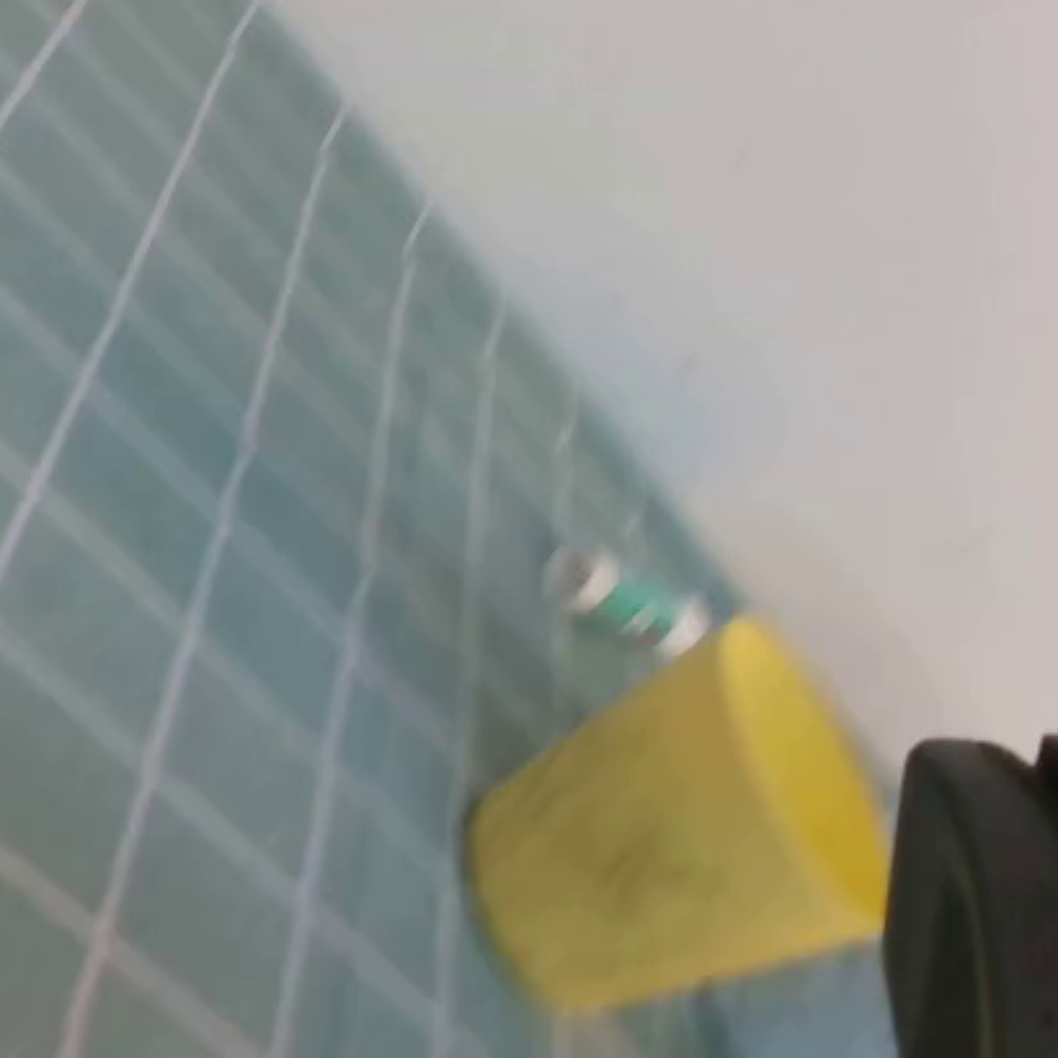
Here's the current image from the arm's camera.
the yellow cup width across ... 6.9 cm.
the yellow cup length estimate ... 10.4 cm.
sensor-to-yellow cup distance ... 35.5 cm.
